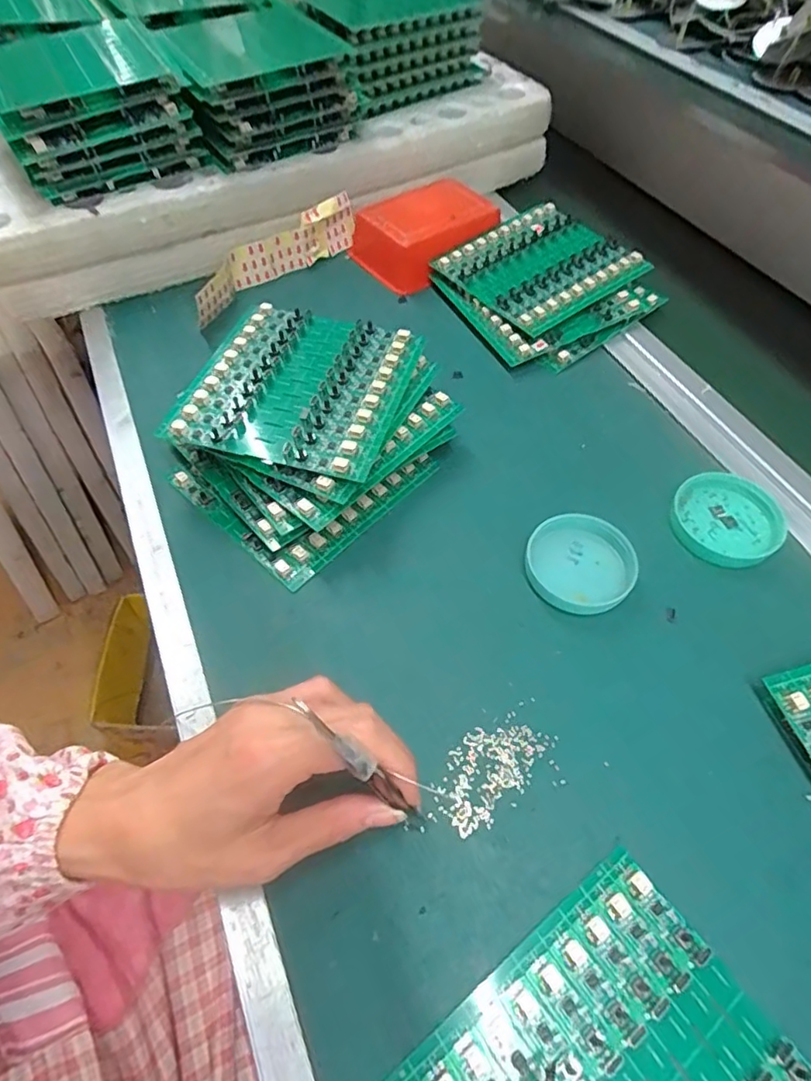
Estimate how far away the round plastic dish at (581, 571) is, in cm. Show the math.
Edge pixels: (524, 564), (639, 564)
Physical span ≈ 7.0 cm
Span in pixels = 639 - 524 = 115 px
Focal length ≈ 580 px
Distance from the camera = focal length * physical span / span in pixels = 580 * 7.0 / 115 = 35.3 cm
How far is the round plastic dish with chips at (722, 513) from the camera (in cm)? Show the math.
Edge pixels: (670, 521), (787, 521)
Physical span ≈ 7.5 cm
Span in pixels = 787 - 670 = 117 px
Distance from the camera = focal length * physical span / span in pixels = 580 * 7.5 / 117 = 37.2 cm
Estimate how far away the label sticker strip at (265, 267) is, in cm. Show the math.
Edge pixels: (195, 302), (354, 216)
Physical span ≈ 16.1 cm
Span in pixels = sqrt((354 - 195)^2 + (302 - 216)^2) = 181 px
Distance from the camera = focal length * physical span / span in pixels = 580 * 16.1 / 181 = 51.6 cm
